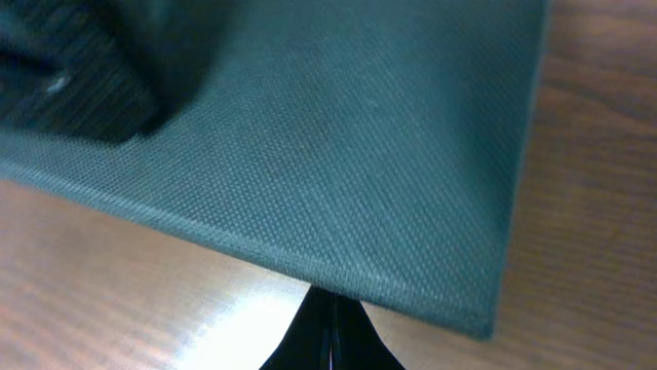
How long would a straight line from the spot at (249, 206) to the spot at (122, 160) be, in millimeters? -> About 28 millimetres.
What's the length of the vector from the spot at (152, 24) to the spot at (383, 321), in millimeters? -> About 134 millimetres.
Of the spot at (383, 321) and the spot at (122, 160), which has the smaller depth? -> The spot at (122, 160).
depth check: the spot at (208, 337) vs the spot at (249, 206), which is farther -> The spot at (208, 337).
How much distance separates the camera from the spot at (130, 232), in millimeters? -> About 174 millimetres.
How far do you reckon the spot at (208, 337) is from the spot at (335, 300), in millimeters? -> About 106 millimetres.
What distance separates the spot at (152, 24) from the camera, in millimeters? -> About 80 millimetres.
